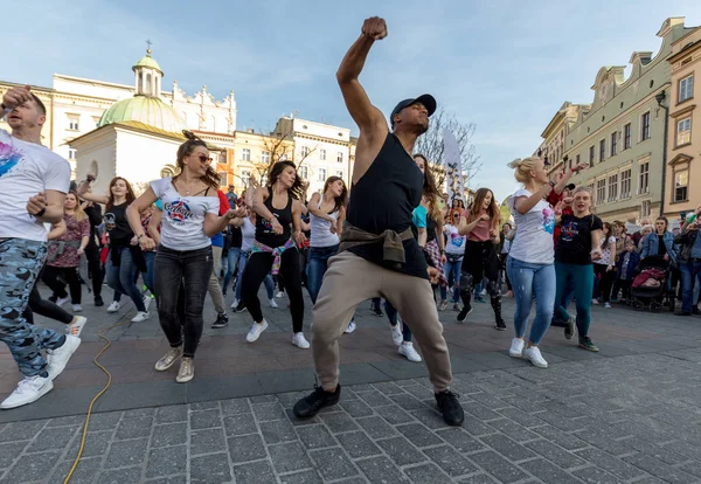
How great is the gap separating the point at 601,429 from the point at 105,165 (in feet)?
143

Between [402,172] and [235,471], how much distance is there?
198 centimetres

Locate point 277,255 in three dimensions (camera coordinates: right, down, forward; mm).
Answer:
(-829, 152, 4770)

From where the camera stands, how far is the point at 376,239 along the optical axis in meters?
2.72

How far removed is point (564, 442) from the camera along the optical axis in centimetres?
254

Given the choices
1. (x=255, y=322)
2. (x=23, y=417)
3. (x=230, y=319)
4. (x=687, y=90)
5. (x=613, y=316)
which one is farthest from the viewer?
(x=687, y=90)

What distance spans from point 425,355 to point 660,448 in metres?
1.46

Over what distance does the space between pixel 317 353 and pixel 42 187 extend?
7.47 ft

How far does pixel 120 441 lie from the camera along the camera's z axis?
94.8 inches

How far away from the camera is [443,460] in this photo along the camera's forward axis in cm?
230

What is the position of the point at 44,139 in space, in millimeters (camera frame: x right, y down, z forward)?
(-38420, -12856, 52844)

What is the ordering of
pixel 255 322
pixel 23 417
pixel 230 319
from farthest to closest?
pixel 230 319 → pixel 255 322 → pixel 23 417

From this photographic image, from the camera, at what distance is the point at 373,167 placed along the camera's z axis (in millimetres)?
2746

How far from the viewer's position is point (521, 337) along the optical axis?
15.1 feet

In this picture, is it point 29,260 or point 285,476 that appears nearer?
point 285,476

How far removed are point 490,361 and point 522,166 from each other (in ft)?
6.97

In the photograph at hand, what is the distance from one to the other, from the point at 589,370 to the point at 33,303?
521 centimetres

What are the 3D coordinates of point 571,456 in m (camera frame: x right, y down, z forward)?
(1.25, 1.21, 2.37)

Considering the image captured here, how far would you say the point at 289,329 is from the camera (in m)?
5.76

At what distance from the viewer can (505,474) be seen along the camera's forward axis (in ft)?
7.13

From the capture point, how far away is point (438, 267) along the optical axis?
4934 mm

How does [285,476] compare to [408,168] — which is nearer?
[285,476]

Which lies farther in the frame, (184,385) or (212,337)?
(212,337)
